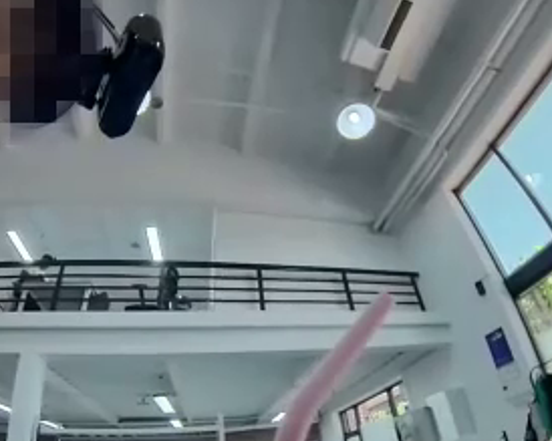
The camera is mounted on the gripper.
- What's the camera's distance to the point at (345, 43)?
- 3.7 m
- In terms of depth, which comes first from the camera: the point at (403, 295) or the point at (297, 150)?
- The point at (403, 295)
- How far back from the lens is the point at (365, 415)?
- 5.5 m
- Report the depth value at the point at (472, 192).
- 4.2 m
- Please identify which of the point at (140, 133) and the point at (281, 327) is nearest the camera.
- The point at (281, 327)
